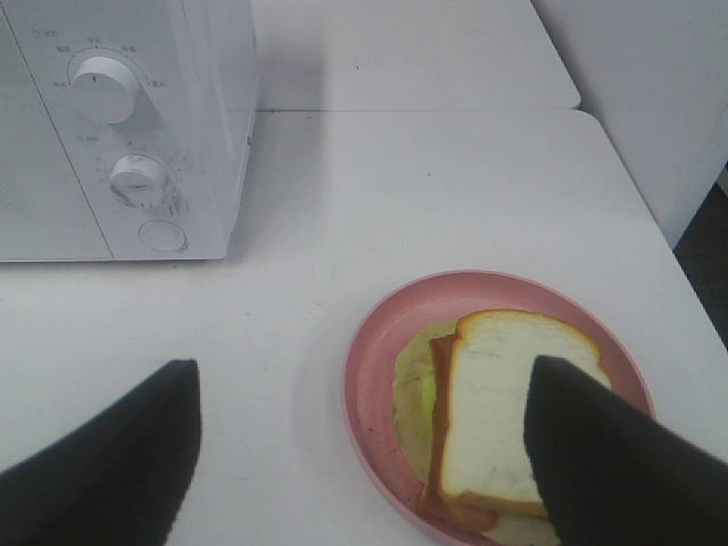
**Question:** I want to know how far the table at (432, 183) is from the camera. Give it in inches. Roughly is fine. Tell me briefly.
**Answer:** About 23 in.

**Question:** What is the depth value of the point at (241, 203), in inches? Roughly is fine. Tell me briefly.
**Answer:** 22 in from the camera.

**Question:** Would you say the point at (388, 51) lies more than 10 in from where the camera is?
**Answer:** yes

**Question:** quick q: the point at (610, 181) under 9.6 in from the cam?
**Answer:** no

**Question:** What distance separates the point at (424, 429) from the camera, in inches? Roughly is fine. Answer in a sentence.
**Answer:** Its depth is about 14 in.

**Question:** What distance is the point at (593, 337) from the camera at, in inches? Roughly is fine. Answer in a sentence.
**Answer:** That's 17 in.

